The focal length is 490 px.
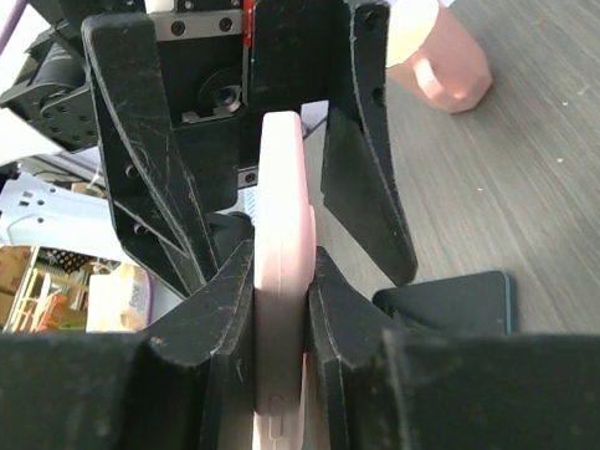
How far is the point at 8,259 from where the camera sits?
129.63 inches

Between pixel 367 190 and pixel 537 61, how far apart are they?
1.114 ft

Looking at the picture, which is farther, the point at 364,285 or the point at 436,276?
the point at 364,285

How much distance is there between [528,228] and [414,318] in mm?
126

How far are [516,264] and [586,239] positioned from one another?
5.6 centimetres

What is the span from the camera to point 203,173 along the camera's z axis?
0.714ft

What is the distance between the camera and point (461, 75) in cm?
44.8

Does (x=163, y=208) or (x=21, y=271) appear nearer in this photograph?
(x=163, y=208)

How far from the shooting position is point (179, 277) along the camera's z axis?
20.2 cm

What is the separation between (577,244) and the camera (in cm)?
36.6

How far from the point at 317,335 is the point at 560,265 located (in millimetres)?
349

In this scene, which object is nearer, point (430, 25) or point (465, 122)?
point (430, 25)

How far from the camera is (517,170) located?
430 mm

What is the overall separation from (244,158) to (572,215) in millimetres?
281

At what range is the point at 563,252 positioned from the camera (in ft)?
1.22

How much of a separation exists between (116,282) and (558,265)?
0.76 metres

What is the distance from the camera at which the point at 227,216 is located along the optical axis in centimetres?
53.2

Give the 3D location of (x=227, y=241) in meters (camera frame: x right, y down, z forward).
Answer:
(-0.076, 0.017, 0.514)

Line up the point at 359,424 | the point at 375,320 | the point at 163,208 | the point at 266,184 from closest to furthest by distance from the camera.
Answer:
1. the point at 359,424
2. the point at 375,320
3. the point at 266,184
4. the point at 163,208

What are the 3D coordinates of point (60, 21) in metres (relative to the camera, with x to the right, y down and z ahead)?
(-0.126, -0.106, 0.245)

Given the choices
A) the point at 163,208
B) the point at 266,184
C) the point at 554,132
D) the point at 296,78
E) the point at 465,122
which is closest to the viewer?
the point at 266,184

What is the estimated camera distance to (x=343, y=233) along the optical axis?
57.9 cm

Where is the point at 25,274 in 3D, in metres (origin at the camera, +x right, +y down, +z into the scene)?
(-1.839, 0.328, 3.225)
